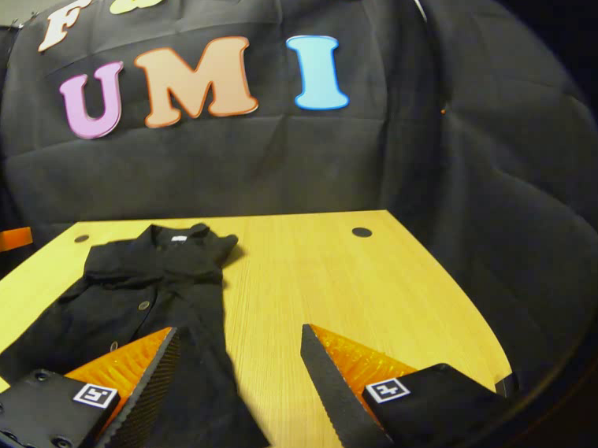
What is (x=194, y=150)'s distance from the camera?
2.316 ft

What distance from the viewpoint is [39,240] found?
70.4cm

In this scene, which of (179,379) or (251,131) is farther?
(251,131)

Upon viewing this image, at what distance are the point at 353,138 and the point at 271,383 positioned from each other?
74.5cm

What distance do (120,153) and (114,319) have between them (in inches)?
25.29

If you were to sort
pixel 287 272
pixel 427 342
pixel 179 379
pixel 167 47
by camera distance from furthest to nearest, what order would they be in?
1. pixel 167 47
2. pixel 287 272
3. pixel 427 342
4. pixel 179 379

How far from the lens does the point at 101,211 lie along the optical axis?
28.60 inches

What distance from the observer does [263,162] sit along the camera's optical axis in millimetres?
752

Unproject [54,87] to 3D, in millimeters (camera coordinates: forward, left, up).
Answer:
(494, 820, 613)

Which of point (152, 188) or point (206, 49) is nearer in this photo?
point (206, 49)

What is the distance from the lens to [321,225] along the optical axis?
702 mm

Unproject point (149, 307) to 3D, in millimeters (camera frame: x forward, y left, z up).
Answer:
(332, 224, -147)

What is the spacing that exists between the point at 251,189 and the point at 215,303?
490 mm

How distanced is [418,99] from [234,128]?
2.082ft

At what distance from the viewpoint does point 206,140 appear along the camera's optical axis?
70.0 cm

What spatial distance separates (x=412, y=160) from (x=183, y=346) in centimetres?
88.0

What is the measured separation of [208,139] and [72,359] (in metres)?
0.709

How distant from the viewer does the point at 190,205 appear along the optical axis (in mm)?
771

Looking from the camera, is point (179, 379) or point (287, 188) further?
point (287, 188)

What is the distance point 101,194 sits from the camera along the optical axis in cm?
70.4

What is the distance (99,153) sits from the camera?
0.647 m

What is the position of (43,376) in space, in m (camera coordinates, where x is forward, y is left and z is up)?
(0.040, 0.086, -0.064)

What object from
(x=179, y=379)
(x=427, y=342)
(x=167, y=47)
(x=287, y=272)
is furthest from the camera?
(x=167, y=47)
